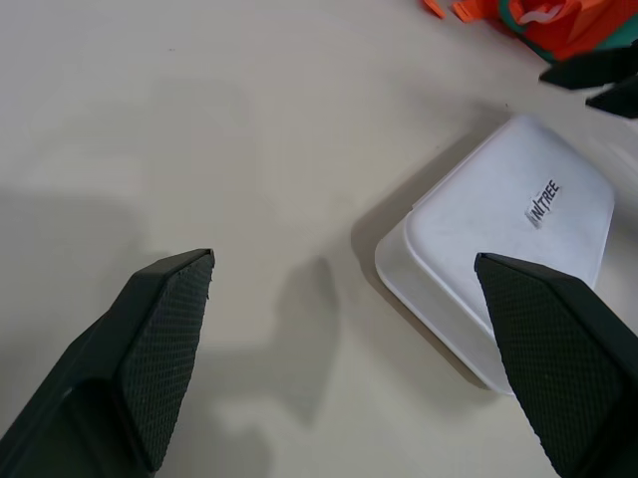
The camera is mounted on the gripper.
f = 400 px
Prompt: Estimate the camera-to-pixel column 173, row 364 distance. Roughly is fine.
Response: 76 mm

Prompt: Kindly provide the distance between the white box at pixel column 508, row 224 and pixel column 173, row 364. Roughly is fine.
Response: 151 mm

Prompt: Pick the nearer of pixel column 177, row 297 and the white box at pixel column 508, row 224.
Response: Pixel column 177, row 297

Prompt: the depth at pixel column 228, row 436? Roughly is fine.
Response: 122 mm

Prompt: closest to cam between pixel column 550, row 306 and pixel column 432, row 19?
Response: Pixel column 550, row 306

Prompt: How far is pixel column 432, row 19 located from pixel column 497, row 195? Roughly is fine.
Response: 258 mm

